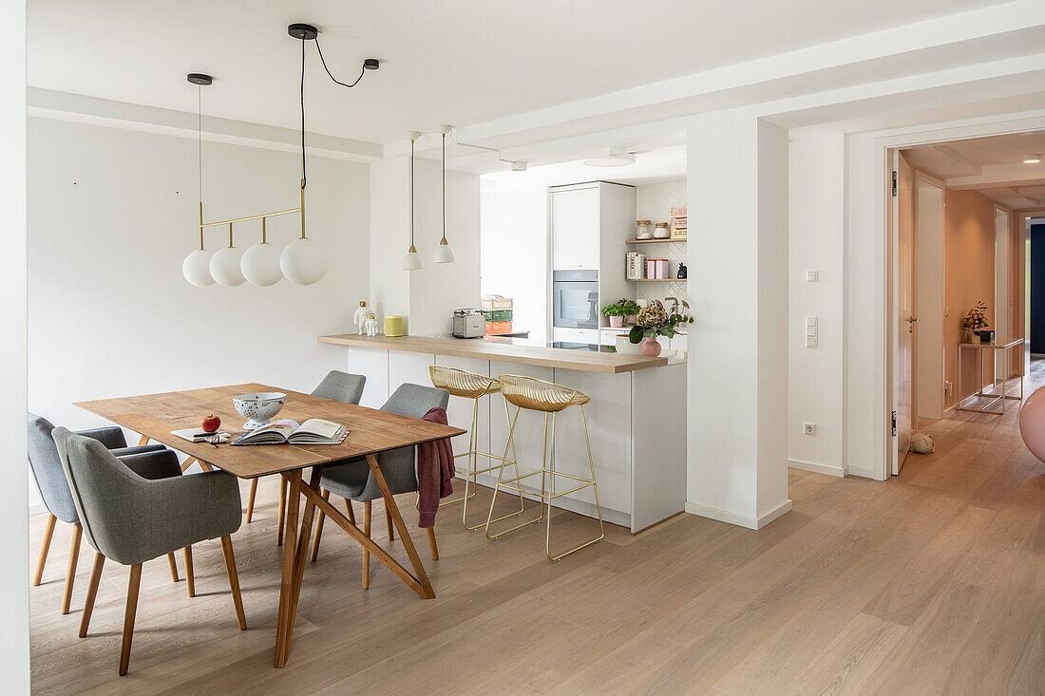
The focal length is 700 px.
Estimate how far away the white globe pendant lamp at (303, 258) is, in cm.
286.3
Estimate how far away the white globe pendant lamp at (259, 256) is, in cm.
301.8
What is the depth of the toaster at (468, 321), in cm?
571.9
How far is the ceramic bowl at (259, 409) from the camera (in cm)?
309.4
